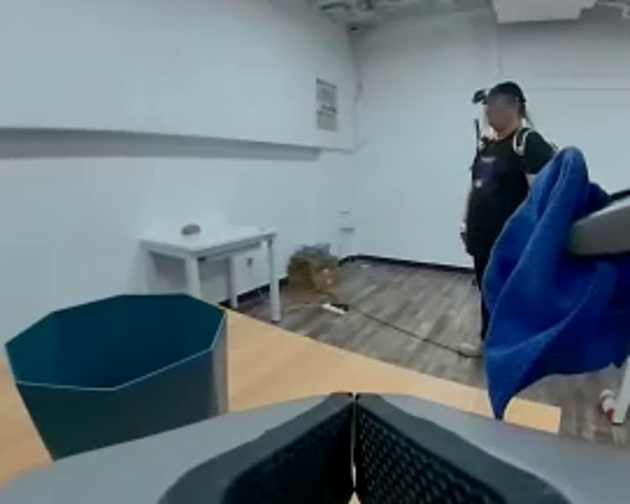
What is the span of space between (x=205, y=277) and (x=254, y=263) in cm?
57.1

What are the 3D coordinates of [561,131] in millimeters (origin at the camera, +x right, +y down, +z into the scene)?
(2613, -1274, 3076)

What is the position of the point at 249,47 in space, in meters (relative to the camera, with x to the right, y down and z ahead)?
(-0.606, -1.797, 2.807)

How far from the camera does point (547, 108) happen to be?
3.10 metres

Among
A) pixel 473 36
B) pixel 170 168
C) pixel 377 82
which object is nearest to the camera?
pixel 170 168

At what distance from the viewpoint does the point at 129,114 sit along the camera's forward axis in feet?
6.90

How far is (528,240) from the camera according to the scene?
209 millimetres

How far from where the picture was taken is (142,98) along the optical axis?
216.0cm

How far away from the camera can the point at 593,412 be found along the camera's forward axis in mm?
1458

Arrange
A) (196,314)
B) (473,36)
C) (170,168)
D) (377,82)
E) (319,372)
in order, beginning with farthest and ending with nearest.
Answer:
1. (377,82)
2. (473,36)
3. (170,168)
4. (319,372)
5. (196,314)

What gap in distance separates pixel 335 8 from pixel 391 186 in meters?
2.24

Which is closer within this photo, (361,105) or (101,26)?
(101,26)

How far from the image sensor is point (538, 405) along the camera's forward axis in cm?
60.3

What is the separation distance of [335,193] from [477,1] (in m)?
2.92

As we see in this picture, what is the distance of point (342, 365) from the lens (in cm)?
82.2

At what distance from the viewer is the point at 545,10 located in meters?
2.60

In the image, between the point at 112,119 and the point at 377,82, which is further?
the point at 377,82

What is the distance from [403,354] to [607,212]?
2.32m

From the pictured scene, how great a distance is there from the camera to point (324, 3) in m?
3.37

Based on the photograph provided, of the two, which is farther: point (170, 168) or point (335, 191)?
point (335, 191)

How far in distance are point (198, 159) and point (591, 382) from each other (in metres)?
3.19

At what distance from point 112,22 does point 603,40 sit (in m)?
4.48

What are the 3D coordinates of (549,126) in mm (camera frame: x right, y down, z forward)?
(2507, -1335, 3134)
